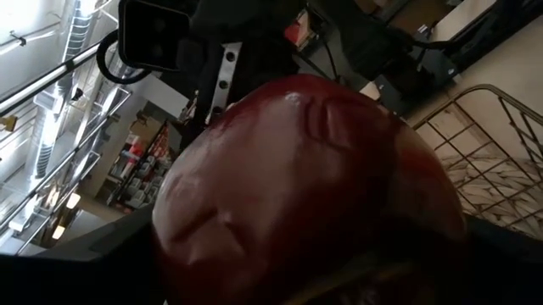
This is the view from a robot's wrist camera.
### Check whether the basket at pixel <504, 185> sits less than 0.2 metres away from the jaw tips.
Nope

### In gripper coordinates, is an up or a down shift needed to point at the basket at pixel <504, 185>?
Down

